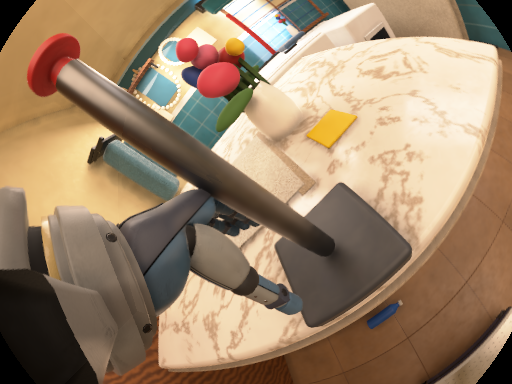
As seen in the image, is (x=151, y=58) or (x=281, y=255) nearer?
(x=281, y=255)

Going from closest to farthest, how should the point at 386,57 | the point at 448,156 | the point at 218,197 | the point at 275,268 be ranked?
1. the point at 218,197
2. the point at 448,156
3. the point at 275,268
4. the point at 386,57

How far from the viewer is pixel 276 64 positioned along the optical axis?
1181mm

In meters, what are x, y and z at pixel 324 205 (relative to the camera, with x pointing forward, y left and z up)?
(0.252, -0.104, -0.020)

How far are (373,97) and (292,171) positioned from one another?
11.24 inches

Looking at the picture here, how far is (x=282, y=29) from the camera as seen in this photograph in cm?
171.4

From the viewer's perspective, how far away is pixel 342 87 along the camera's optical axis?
438 millimetres

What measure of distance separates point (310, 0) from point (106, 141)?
3226mm

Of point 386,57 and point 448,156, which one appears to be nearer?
point 448,156

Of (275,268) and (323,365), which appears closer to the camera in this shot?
(275,268)

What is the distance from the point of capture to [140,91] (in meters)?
1.741

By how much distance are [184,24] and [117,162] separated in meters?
2.065

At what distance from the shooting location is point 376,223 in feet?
0.573

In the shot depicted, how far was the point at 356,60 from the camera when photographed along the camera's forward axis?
44.9cm

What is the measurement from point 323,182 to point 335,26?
5.566 ft

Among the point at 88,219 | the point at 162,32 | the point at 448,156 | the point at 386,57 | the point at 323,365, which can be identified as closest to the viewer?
the point at 88,219

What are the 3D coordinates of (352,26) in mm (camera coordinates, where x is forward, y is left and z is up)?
(861, -831, 1425)

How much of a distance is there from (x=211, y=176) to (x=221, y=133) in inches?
96.70

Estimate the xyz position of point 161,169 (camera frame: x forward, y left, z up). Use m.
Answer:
(1.315, 0.789, 0.188)

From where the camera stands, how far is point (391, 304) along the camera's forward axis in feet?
1.959

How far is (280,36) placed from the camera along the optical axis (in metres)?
1.774

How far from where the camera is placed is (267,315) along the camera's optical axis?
0.257 meters

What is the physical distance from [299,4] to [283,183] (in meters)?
3.034
